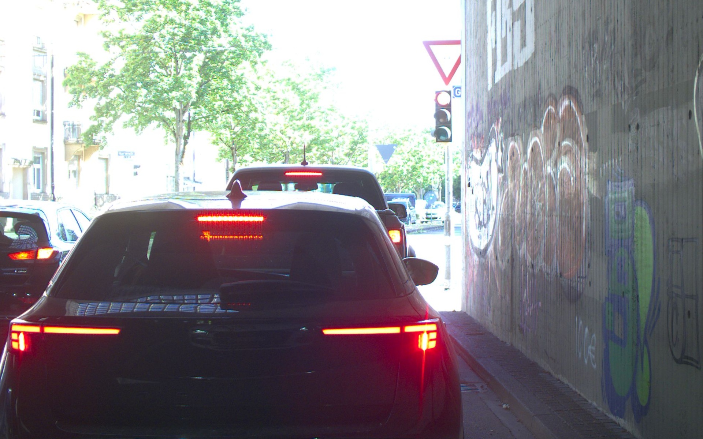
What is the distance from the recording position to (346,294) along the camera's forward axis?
4677 mm

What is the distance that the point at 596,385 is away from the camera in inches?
341

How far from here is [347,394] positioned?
4.37 meters

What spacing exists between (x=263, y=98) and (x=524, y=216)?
154ft

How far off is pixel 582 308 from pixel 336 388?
203 inches

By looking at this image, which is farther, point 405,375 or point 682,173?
point 682,173

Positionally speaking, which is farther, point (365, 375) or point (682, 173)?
point (682, 173)

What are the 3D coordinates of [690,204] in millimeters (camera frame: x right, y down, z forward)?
(1760, -56, 6464)

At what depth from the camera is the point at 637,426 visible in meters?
7.41

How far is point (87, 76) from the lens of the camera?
5615 cm

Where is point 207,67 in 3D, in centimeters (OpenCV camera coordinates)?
(-608, -632, 5390)

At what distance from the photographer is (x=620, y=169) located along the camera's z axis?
796 cm

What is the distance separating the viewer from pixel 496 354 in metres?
11.7

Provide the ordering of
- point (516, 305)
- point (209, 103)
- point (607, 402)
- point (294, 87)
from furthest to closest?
point (294, 87)
point (209, 103)
point (516, 305)
point (607, 402)

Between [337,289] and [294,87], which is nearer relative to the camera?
[337,289]

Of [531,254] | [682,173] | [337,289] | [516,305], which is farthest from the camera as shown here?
[516,305]

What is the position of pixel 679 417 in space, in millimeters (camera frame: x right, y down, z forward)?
(1749, 1066, 6639)

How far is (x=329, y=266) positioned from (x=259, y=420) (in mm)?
697

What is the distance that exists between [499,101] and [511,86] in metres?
0.87

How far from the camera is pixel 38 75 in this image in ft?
190

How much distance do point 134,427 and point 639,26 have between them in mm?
4350

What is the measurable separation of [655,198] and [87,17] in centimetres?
5755

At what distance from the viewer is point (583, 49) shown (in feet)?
29.7
